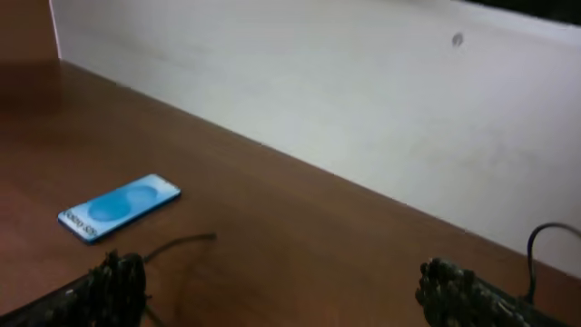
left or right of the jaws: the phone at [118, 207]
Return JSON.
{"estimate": "left"}
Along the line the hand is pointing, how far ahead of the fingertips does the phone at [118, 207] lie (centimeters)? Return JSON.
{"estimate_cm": 29.3}
